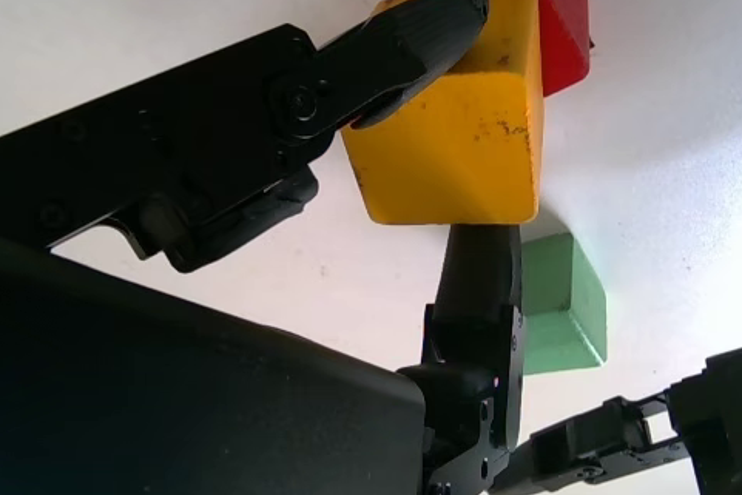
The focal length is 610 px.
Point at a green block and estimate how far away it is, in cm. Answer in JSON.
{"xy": [565, 306], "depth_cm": 27.5}
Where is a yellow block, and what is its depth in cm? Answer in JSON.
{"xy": [455, 156], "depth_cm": 14.7}
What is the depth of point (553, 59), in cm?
17.9
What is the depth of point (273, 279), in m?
0.38
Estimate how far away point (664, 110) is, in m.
0.24
